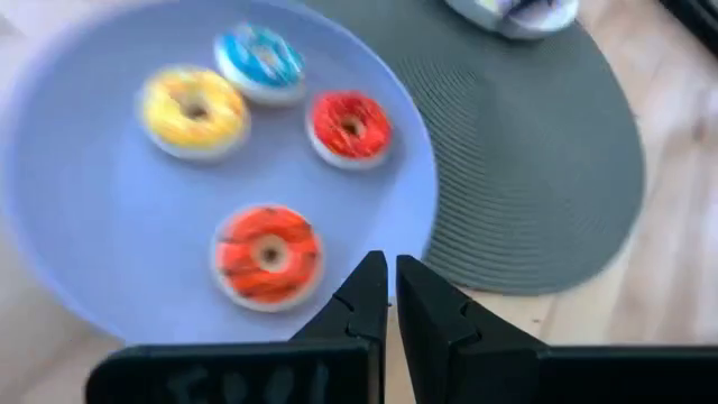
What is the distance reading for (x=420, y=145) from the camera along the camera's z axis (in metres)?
0.22

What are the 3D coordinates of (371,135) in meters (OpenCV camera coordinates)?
(0.006, -0.042, 0.217)

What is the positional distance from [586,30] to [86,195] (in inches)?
18.42

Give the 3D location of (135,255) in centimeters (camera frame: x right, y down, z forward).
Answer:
(-10.1, 2.2, 16.0)

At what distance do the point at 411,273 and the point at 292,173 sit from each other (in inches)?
5.58

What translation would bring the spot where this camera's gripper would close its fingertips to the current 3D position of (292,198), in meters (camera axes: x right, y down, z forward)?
(-0.051, -0.023, 0.102)

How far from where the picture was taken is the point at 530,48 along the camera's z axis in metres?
0.34

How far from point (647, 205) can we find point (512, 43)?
0.19 m

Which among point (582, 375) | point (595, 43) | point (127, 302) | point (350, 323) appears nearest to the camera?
point (582, 375)

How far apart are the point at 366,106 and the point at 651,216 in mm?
285

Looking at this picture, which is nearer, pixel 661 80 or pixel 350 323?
pixel 350 323

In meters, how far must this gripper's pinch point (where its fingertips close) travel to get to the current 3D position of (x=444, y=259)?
0.13

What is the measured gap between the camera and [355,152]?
0.699 ft

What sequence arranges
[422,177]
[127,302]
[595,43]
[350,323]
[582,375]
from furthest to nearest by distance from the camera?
1. [595,43]
2. [422,177]
3. [127,302]
4. [350,323]
5. [582,375]

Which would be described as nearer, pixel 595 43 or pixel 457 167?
pixel 457 167

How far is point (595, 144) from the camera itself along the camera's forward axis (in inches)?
12.85

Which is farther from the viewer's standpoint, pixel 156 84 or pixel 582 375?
pixel 156 84

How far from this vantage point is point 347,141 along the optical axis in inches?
8.26

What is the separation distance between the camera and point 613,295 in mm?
273

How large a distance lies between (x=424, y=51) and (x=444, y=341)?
0.27 metres

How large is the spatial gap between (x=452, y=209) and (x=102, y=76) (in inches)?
8.34

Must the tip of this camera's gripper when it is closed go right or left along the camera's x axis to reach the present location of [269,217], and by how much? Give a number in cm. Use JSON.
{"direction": "left", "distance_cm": 5.7}

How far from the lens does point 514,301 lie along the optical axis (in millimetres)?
240

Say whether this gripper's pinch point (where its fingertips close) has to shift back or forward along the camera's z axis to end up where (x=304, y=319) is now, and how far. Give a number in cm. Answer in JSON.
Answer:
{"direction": "forward", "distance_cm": 7.2}

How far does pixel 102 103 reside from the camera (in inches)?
6.80

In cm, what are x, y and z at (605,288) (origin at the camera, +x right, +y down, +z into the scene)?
(18.4, 6.3, 27.2)

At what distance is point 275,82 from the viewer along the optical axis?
7.84 inches
